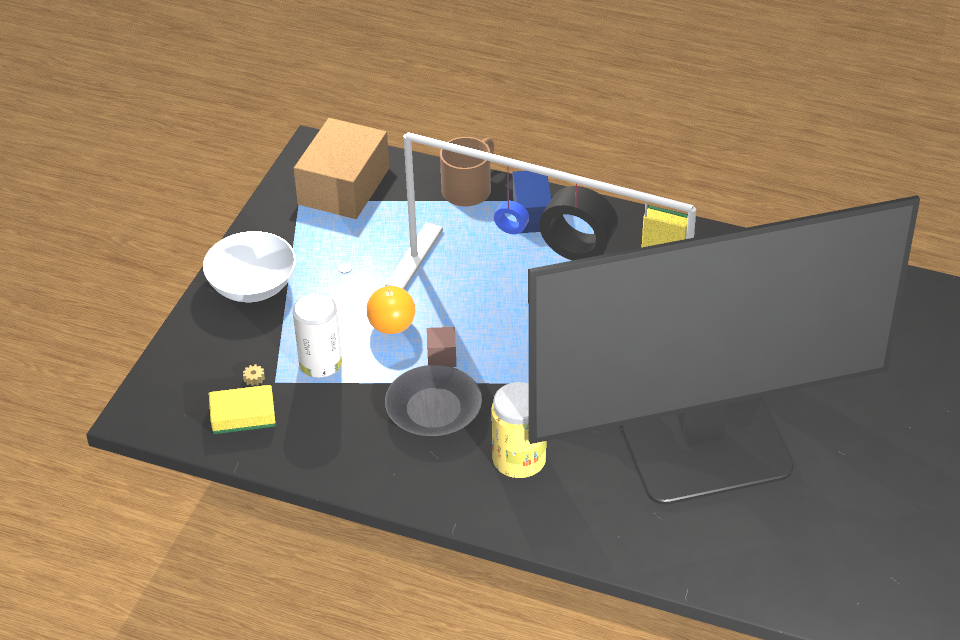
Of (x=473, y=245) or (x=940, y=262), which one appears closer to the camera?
(x=473, y=245)

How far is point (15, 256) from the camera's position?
13.418 feet

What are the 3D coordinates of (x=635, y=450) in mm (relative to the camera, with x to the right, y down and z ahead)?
(227, 190, 2806)

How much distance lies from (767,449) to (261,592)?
107.8cm

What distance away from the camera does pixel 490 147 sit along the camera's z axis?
3.24 m

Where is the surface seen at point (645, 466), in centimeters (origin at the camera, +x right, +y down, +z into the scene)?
(23.9, 21.2, 278.4)

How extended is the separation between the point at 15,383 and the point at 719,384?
1.68m

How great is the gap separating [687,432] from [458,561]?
819mm

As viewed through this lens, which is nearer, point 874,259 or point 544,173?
point 874,259

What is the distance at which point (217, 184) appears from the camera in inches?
167.05

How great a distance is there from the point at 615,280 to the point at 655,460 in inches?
15.06

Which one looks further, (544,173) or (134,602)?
(134,602)

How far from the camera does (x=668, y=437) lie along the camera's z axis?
282.3cm

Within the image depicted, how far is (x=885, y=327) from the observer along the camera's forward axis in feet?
8.93

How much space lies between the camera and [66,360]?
12.692 feet

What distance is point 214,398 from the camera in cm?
286.8

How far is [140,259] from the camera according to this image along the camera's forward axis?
4076mm
